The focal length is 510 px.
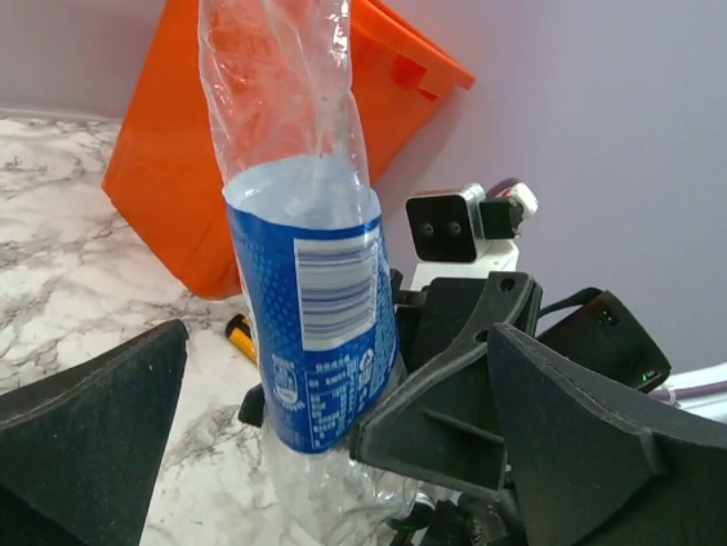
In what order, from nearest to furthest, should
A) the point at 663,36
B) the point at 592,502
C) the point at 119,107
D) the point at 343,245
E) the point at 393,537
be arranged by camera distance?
the point at 592,502
the point at 343,245
the point at 393,537
the point at 663,36
the point at 119,107

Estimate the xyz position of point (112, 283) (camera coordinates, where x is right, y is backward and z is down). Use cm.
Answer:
(-27.4, -54.6, 1.1)

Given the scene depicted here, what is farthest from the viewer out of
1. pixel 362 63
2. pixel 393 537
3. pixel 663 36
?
pixel 663 36

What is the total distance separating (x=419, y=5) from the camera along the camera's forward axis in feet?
2.28

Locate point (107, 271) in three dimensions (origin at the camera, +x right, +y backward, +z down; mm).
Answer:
(-284, -555, -1)

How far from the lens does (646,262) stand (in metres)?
0.63

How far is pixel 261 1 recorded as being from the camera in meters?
0.12

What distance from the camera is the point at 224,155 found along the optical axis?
0.439 feet

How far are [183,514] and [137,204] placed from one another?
38.0 centimetres

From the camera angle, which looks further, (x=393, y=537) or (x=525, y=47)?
(x=525, y=47)

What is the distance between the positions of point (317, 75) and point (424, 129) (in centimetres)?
62.8

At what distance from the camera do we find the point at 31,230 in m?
0.53

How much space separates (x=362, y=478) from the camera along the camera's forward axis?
0.585 ft

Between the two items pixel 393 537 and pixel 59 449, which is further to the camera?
pixel 393 537

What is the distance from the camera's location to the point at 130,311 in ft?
1.74

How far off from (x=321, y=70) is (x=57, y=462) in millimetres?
97

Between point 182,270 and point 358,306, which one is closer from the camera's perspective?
point 358,306

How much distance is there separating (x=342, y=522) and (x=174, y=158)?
1.636ft

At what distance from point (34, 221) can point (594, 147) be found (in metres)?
0.66

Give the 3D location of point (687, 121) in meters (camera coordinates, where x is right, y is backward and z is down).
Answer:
(0.374, -0.580, -0.174)

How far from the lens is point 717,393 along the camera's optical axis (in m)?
0.38

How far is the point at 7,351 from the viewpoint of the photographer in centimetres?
41.8

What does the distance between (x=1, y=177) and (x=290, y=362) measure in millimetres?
590
